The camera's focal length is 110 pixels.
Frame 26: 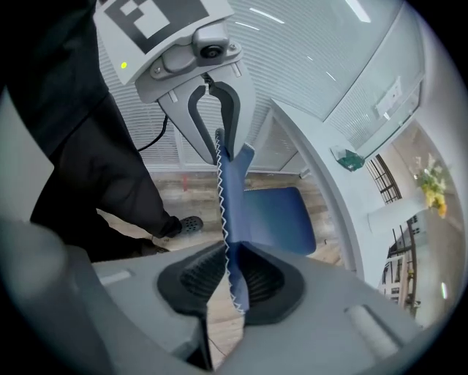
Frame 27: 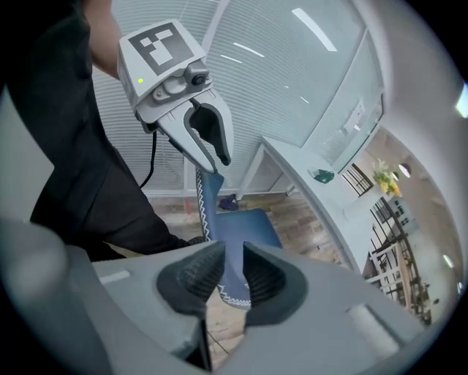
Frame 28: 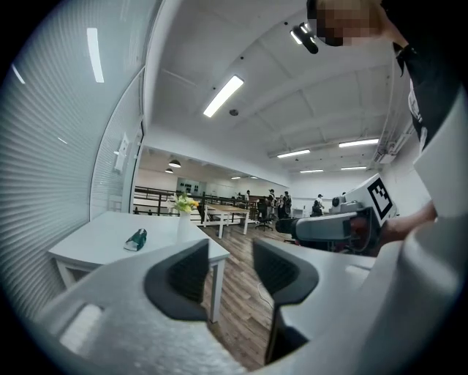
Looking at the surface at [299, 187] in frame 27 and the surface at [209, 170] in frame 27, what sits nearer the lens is the surface at [209, 170] in frame 27.
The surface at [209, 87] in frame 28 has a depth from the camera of 88.1 inches.
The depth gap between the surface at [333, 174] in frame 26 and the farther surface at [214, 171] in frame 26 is 32.9 inches.
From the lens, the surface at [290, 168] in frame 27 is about 23.1 inches away.
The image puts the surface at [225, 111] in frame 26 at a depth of 5.2 inches.
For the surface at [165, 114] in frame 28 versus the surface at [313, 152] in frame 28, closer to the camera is the surface at [165, 114] in frame 28.
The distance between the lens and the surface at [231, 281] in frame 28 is 46.4 inches.
